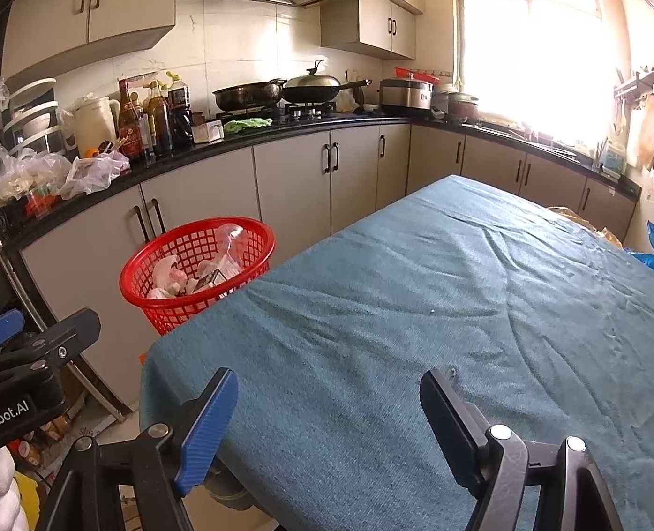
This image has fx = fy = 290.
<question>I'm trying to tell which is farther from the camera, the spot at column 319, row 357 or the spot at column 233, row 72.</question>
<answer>The spot at column 233, row 72</answer>
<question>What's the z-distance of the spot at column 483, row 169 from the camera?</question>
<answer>1406 mm</answer>
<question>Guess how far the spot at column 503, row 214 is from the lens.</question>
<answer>453 mm</answer>
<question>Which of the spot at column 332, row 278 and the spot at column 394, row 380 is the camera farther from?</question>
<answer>The spot at column 332, row 278</answer>
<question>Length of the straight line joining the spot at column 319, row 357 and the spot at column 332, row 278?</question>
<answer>97 mm</answer>
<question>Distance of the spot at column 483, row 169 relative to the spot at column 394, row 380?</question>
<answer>1616 mm</answer>
